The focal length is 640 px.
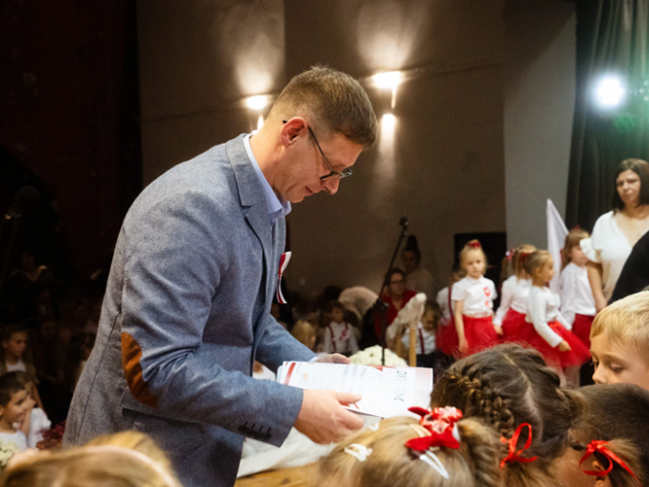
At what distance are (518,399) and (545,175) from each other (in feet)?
12.9

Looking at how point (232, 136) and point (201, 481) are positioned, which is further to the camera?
point (232, 136)

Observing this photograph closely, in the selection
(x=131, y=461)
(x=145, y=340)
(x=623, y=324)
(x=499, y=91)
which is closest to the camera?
(x=131, y=461)

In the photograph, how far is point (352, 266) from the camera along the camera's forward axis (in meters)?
4.98

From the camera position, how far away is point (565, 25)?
4.67m

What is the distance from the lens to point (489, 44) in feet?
15.1

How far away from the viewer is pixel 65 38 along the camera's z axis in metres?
4.77

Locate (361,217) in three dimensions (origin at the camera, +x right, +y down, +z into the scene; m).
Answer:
(0.29, -0.21, 4.98)

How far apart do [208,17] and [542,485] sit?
190 inches

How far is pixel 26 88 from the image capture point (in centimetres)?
457

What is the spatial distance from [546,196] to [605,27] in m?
1.22

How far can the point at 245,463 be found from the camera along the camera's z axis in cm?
348

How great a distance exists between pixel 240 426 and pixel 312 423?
0.40 ft

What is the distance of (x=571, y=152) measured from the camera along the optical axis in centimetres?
450

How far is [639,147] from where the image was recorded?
420 cm

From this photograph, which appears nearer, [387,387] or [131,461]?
[131,461]

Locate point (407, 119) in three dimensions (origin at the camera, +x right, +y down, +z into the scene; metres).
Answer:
(0.64, -0.95, 4.85)

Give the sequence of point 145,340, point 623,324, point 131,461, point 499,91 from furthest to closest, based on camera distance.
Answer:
point 499,91 → point 623,324 → point 145,340 → point 131,461

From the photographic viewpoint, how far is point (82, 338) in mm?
3912

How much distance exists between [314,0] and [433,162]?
1.58 meters

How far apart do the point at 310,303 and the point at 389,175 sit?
1.16 meters

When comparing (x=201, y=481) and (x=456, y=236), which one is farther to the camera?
(x=456, y=236)

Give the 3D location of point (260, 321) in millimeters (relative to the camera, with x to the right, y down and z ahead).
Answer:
(-132, 160, 1308)
